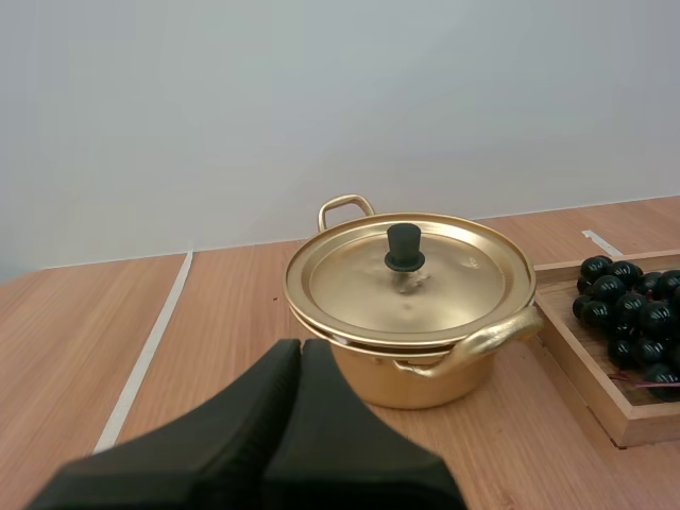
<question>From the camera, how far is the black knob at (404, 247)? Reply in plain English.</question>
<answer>From the viewpoint of this photo, the black knob at (404, 247) is 10.7in away.</answer>
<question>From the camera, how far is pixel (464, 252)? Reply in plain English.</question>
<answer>The distance from the camera to pixel (464, 252) comes out to 12.0in.</answer>
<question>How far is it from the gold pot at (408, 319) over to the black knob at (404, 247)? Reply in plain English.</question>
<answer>Measured in 3D, the distance from the gold pot at (408, 319) to the black knob at (404, 247) is 2.1in.</answer>
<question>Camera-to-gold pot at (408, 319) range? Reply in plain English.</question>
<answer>The gold pot at (408, 319) appears at a camera distance of 9.5in.</answer>
